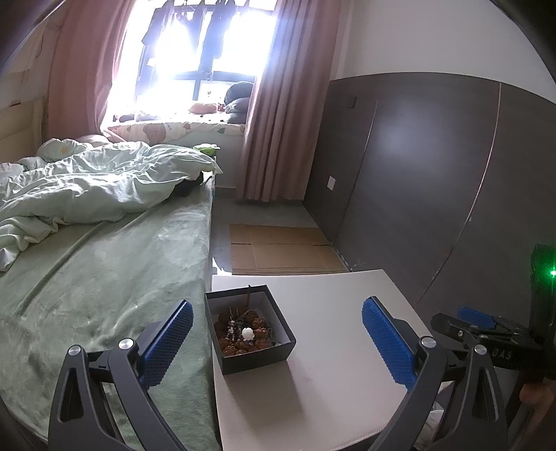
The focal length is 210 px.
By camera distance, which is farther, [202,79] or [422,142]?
[202,79]

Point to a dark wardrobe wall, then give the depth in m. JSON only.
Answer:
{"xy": [434, 173], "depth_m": 0.668}

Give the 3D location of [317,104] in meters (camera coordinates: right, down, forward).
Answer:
(0.320, -1.089, 1.481)

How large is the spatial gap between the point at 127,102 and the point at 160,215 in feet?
7.78

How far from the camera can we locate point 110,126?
1.23 meters

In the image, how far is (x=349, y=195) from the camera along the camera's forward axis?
1.29m

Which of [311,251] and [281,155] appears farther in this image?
[281,155]

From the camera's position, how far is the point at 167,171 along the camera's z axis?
2.244 feet

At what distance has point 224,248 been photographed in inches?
49.30

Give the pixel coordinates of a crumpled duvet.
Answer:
[87,187]

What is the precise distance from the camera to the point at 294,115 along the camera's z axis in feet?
4.81

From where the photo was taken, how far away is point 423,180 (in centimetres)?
73.3

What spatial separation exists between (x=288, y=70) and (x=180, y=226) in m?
1.42

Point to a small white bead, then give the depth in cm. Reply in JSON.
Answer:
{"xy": [247, 333], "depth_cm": 27.7}

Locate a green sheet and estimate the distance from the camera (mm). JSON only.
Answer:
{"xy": [97, 284], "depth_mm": 312}

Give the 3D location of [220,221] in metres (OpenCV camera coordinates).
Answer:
(-0.414, -0.112, 1.500)

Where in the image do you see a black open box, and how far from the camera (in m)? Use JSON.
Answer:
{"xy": [257, 354], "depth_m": 0.249}

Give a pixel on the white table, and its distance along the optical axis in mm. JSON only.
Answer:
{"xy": [334, 347], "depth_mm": 328}

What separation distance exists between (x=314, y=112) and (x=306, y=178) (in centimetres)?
58.9

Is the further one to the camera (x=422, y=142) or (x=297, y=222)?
(x=297, y=222)

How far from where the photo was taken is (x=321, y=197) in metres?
1.65

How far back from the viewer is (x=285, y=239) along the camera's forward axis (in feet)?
4.77

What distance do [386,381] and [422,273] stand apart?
0.64 m
